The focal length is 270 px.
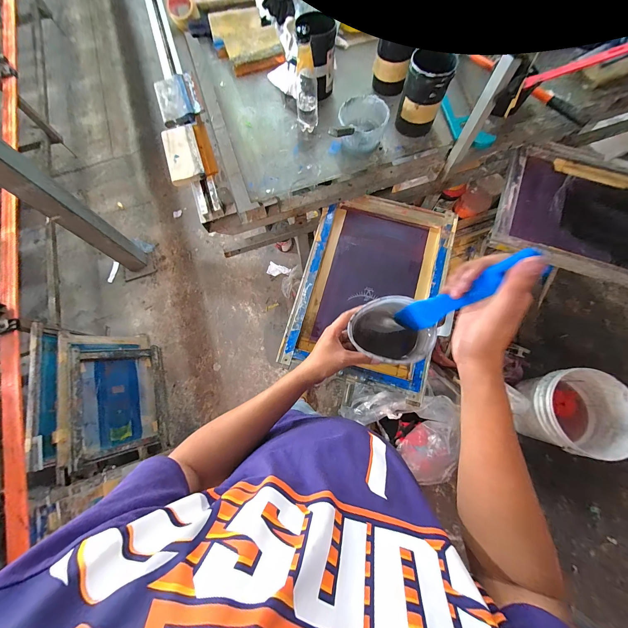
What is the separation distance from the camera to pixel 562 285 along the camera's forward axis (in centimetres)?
134.0

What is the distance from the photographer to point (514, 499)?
0.877 ft

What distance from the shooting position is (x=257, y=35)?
31.84 inches

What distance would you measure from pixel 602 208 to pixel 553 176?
0.584 ft

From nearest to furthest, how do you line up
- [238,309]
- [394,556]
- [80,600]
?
[80,600], [394,556], [238,309]

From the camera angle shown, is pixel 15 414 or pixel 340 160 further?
pixel 15 414

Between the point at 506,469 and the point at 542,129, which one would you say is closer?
the point at 506,469

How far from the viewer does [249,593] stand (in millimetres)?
168

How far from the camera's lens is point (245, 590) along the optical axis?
169 mm

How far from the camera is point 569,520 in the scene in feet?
3.675

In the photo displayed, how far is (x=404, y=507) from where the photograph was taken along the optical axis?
292 mm

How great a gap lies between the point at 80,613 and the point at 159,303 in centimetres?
153.0

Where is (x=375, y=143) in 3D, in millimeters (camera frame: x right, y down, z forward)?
(162, -450, 703)

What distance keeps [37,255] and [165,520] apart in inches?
84.12

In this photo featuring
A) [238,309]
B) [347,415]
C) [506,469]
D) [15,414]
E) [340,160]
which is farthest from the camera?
[238,309]

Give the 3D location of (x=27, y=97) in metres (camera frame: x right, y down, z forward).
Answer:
(-1.626, -1.226, 1.516)

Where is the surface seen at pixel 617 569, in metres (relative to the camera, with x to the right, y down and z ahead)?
(1.215, 1.026, 1.071)

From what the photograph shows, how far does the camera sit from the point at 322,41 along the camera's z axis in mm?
684

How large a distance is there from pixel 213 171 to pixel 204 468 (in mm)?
687

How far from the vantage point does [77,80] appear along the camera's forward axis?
170.7 centimetres

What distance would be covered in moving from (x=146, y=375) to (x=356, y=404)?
103.6 centimetres

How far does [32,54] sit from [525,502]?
9.371ft
